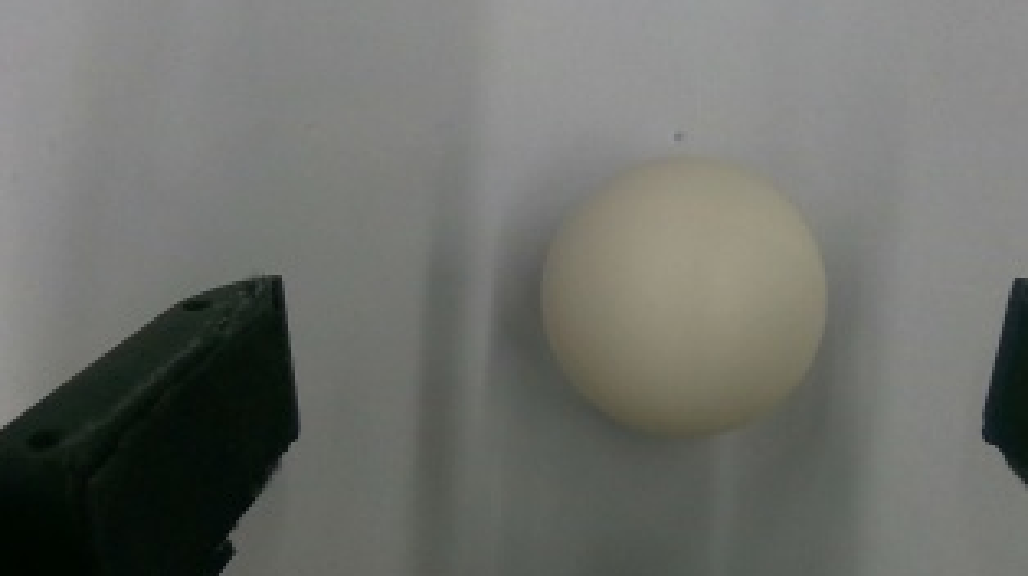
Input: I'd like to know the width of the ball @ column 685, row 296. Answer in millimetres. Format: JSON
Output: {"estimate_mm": 38}
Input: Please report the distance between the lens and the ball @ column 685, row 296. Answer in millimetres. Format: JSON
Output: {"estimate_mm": 88}
